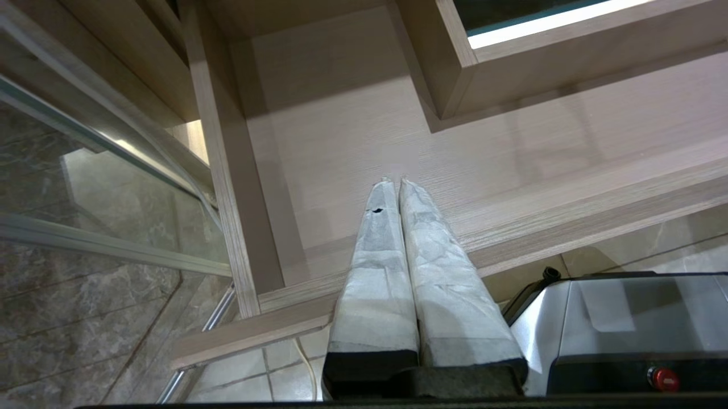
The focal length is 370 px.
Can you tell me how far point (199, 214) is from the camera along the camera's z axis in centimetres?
61.9

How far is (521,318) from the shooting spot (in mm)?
445

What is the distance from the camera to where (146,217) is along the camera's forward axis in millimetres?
441

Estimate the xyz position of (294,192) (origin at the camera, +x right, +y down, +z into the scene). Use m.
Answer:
(-0.089, -0.027, 0.472)

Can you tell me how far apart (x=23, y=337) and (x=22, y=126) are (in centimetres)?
58.5

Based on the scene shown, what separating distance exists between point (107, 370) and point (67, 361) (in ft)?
0.250

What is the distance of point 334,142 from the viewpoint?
19.18 inches

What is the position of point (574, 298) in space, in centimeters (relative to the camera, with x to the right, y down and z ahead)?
(26.1, 10.5, 44.7)

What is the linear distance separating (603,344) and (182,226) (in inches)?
22.75

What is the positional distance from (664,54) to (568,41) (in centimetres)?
21.8

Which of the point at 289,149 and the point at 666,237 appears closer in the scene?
the point at 289,149

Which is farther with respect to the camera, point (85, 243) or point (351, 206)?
point (351, 206)

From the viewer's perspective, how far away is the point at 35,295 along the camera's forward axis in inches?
27.13

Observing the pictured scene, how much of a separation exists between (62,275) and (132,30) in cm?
55.8

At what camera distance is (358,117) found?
495 millimetres

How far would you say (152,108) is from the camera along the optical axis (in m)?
0.456

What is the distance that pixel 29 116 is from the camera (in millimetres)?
309

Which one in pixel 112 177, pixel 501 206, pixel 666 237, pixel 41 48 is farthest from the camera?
pixel 666 237

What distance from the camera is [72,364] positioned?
2.144 feet

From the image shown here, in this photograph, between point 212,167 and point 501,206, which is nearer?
point 212,167

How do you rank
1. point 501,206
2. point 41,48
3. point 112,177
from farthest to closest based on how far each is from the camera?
point 501,206 > point 112,177 > point 41,48

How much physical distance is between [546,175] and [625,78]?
0.186 m

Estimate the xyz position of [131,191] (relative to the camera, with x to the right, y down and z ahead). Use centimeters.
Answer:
(-27.3, -2.6, 42.9)
